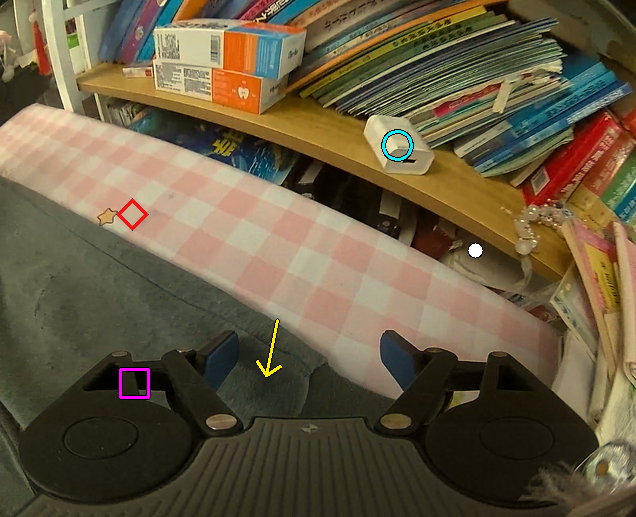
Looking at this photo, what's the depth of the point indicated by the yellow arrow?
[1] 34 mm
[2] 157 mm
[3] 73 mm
[2] 157 mm
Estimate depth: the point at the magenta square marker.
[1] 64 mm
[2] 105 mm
[1] 64 mm
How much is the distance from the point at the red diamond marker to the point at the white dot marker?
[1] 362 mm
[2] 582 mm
[1] 362 mm
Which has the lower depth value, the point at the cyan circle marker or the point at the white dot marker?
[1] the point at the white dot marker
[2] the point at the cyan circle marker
[2] the point at the cyan circle marker
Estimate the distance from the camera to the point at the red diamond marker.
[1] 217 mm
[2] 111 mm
[1] 217 mm
